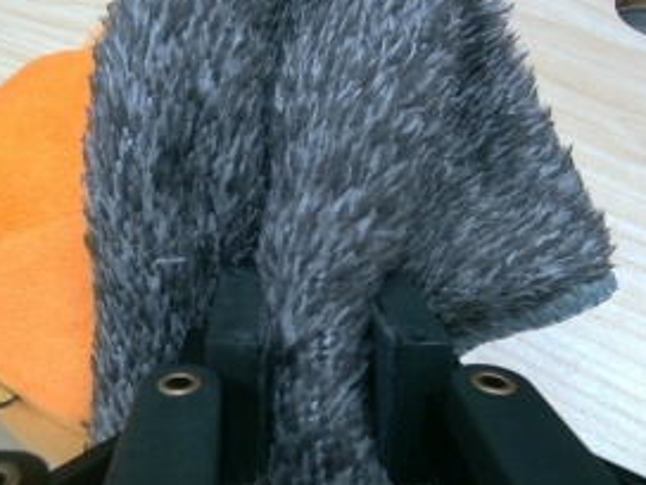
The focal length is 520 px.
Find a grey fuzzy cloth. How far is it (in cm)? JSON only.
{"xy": [321, 141], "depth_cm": 8.6}
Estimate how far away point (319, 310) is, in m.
0.083
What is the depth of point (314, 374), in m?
0.081
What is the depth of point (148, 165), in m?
0.089
